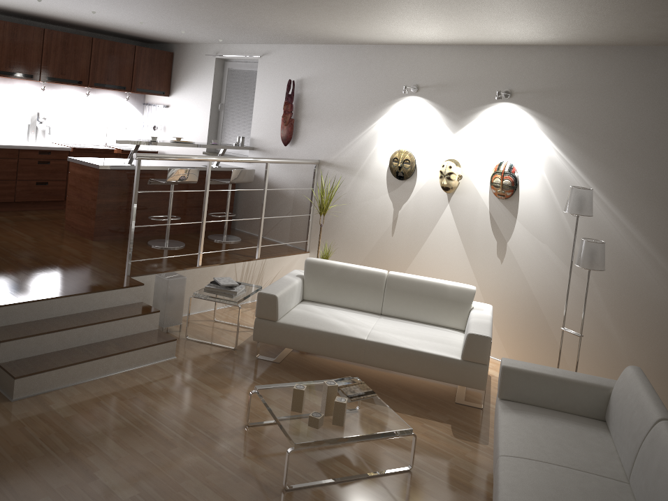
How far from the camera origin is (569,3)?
11.3 feet

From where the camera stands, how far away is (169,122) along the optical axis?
857 cm

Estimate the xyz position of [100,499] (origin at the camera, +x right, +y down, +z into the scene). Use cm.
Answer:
(-113, 119, 321)

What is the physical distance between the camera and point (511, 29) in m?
4.50

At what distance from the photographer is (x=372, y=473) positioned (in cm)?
369

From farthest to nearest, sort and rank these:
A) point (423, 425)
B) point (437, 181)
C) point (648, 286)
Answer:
1. point (437, 181)
2. point (648, 286)
3. point (423, 425)

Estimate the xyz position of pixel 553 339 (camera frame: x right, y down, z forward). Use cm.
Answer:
(184, 73, 534)

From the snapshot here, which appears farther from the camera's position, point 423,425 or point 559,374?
point 423,425

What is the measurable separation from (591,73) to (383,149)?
2.16 m

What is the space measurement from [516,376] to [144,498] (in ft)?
7.17

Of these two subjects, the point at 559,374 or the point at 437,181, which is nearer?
the point at 559,374

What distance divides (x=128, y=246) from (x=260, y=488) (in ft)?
8.50

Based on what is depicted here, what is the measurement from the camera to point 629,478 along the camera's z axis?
3140mm

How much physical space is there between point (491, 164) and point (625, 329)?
5.60 feet

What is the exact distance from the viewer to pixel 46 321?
4498 millimetres

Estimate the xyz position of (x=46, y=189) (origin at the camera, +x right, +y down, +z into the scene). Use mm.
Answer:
(-3561, -749, 7534)

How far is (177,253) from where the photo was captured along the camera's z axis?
626 centimetres

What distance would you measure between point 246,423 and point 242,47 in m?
5.00

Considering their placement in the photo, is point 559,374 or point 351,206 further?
point 351,206

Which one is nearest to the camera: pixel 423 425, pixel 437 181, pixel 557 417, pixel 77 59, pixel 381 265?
pixel 557 417

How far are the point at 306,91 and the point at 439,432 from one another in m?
4.08

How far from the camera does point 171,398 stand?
14.0ft

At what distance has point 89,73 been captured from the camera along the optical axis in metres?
7.55
